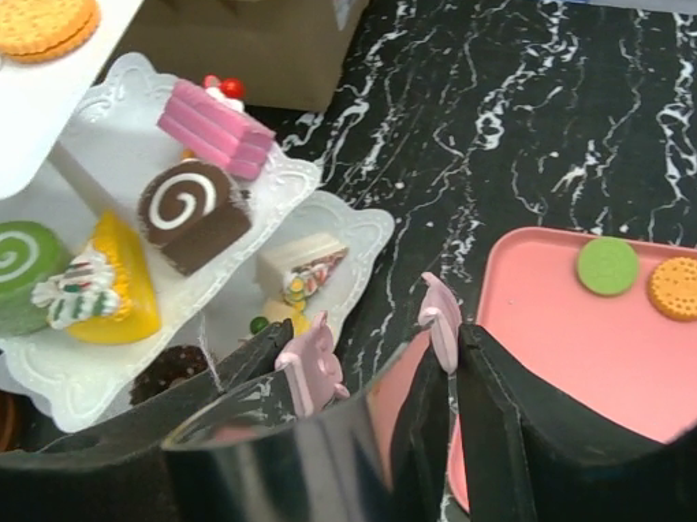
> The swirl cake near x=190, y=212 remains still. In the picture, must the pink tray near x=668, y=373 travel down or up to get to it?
Up.
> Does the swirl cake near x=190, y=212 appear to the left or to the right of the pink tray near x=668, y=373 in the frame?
Left.
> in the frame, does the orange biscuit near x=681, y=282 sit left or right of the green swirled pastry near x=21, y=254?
Right.
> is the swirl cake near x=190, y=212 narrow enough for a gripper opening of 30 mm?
No.
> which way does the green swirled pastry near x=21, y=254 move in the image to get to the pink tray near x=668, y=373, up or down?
Down.
